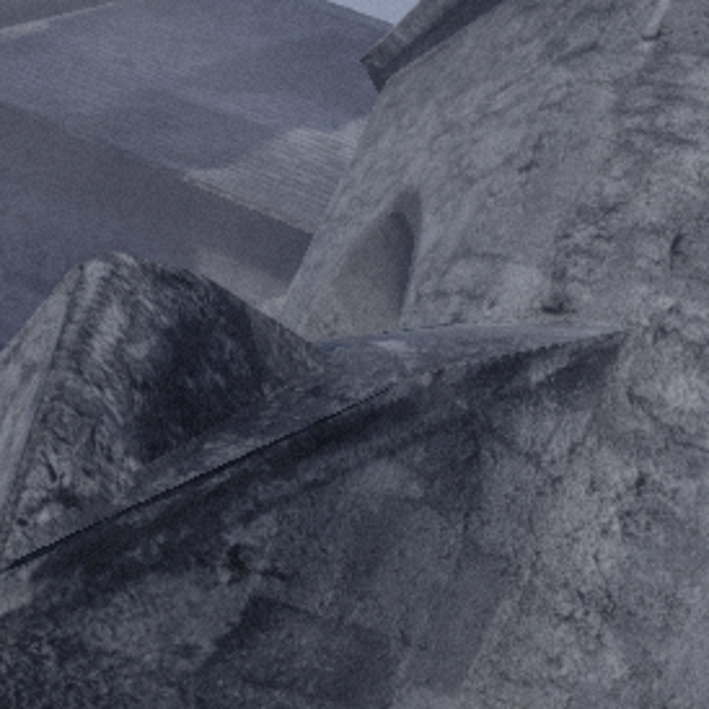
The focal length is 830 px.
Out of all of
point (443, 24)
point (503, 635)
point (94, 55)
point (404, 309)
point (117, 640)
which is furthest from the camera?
point (94, 55)

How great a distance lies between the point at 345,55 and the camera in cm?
1201

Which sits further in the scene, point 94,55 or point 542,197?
point 94,55

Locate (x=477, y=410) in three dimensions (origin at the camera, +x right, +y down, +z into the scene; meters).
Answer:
(0.30, 0.14, 2.00)

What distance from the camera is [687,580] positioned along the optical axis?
79.3 inches

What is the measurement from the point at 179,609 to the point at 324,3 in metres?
13.3

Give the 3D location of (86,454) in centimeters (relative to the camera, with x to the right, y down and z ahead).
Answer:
(-45, 19, 155)

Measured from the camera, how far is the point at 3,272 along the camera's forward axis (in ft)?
30.1

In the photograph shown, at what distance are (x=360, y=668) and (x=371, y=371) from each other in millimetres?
705

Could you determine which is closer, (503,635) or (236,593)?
(236,593)

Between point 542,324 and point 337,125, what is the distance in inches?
318

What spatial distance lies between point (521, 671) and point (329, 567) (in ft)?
2.26

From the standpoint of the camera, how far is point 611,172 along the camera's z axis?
2.57 metres

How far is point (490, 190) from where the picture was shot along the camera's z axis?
299cm

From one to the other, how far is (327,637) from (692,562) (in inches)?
38.3

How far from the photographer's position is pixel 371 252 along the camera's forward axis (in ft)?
13.2

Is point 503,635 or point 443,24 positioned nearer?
point 503,635

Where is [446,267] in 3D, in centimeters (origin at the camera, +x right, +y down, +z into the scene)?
(34, -29, 298)

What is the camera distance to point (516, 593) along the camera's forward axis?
7.14ft

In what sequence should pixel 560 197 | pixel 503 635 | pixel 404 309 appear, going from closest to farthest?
pixel 503 635 < pixel 560 197 < pixel 404 309

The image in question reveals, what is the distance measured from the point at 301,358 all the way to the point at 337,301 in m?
2.18

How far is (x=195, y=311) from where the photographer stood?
183 cm

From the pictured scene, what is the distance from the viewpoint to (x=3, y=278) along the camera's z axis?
9.15 meters
